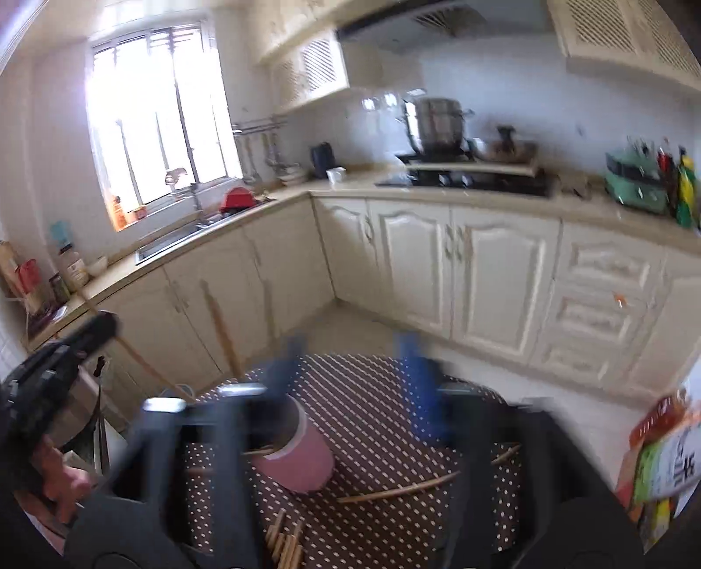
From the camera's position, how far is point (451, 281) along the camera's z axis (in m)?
1.079

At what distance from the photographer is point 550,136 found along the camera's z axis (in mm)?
914

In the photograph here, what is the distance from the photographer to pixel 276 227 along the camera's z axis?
53.01 inches

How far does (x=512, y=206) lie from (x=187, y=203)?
1729 mm

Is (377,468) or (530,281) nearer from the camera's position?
(377,468)

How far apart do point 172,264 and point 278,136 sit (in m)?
1.281

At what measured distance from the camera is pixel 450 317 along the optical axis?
3.833ft

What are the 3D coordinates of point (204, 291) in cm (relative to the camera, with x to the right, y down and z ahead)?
(-69.1, 10.2, 112.9)

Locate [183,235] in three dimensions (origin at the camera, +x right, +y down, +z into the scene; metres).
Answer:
(-0.922, -0.189, 1.262)

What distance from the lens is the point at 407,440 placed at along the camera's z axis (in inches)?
10.93

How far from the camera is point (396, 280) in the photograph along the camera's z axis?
1315mm

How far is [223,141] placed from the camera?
159.8cm

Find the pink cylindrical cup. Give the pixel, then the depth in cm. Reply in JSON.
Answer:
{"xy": [302, 455], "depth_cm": 20.7}

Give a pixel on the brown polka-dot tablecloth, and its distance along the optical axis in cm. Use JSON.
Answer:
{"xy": [377, 412], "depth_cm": 32.4}

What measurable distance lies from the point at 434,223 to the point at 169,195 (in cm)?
158.4

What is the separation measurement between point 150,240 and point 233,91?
115.8 centimetres

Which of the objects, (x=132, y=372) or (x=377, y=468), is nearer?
(x=377, y=468)

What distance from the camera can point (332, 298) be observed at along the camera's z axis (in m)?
1.759

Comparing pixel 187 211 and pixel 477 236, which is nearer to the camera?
pixel 477 236
